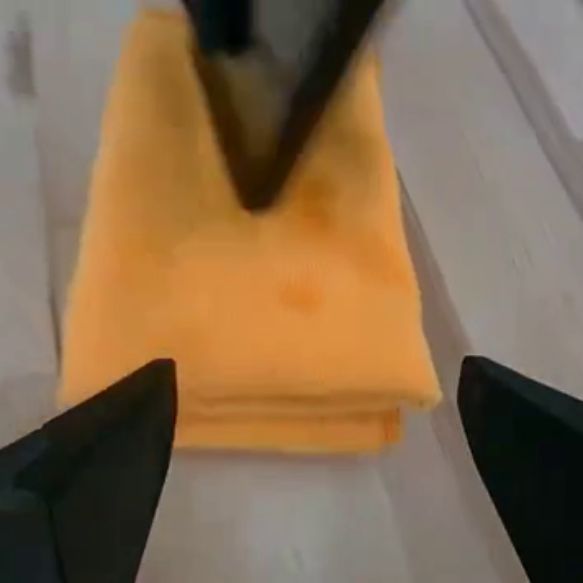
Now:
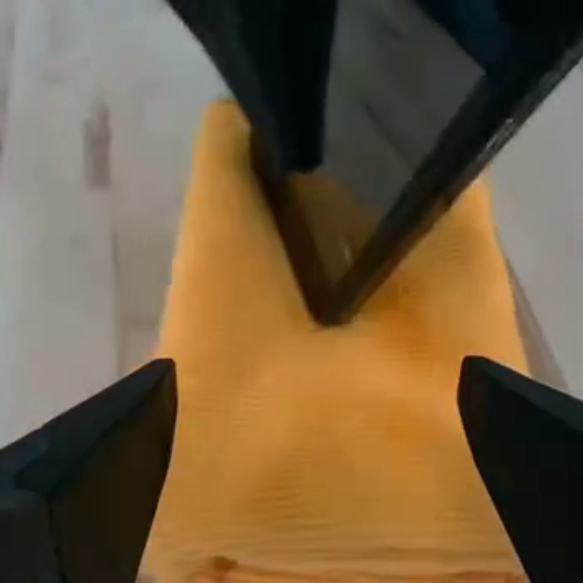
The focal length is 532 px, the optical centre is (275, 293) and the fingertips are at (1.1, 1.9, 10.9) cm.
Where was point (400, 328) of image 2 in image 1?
[312, 221]
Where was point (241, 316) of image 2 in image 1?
[165, 211]
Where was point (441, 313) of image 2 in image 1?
[342, 209]
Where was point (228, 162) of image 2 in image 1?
[149, 80]
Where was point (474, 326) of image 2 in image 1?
[369, 219]
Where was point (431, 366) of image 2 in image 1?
[338, 252]
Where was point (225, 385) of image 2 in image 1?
[151, 267]
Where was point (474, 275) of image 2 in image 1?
[370, 178]
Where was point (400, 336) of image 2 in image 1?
[312, 228]
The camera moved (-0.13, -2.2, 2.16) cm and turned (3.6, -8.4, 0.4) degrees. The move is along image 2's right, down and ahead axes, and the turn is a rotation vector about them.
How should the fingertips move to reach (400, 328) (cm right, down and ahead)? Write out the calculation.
In image 1: (312, 221)
Lens distortion: small
With the camera's turn undone = (312, 221) rotated by (-3.6, 8.4, -0.4) degrees = (391, 253)
Parallax in y = 253 - 328 = -75 px
Pixels from centre = 253 - 293 = -40 px
Depth = (focal length · move down - pixels from centre · move ahead) / parallax = (532 · (-2.2) - (-40) · 2.16) / (-75) = (-1170.4 - (-86.4)) / (-75) = -1084 / (-75) = 14.5 cm
Right of the camera = (x - centre x) · depth / focal length = (400 - 275) · 14.5 / 532 = 3.4 cm
Down from the camera = (y - centre y) · depth / focal length = (328 - 293) · 14.5 / 532 = 1.0 cm
From the fingertips = (right, down, depth) - fingertips = (3.4, 1.0, 14.5) - (1.1, 1.9, 10.9) = (2.3, -0.9, 3.6) cm
Between the fingers? no
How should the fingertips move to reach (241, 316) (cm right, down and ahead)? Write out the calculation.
In image 1: (165, 211)
Lens distortion: small
With the camera's turn undone = (165, 211) rotated by (-3.6, 8.4, -0.4) degrees = (245, 247)
Parallax in y = 247 - 316 = -69 px
Pixels from centre = 247 - 293 = -46 px
Depth = (focal length · move down - pixels from centre · move ahead) / parallax = (532 · (-2.2) - (-46) · 2.16) / (-69) = (-1170.4 - (-99.36)) / (-69) = -1071.04 / (-69) = 15.5 cm
Right of the camera = (x - centre x) · depth / focal length = (241 - 275) · 15.5 / 532 = -1.0 cm
Down from the camera = (y - centre y) · depth / focal length = (316 - 293) · 15.5 / 532 = 0.7 cm
From the fingertips = (right, down, depth) - fingertips = (-1.0, 0.7, 15.5) - (1.1, 1.9, 10.9) = (-2.1, -1.2, 4.6) cm
Between the fingers? no
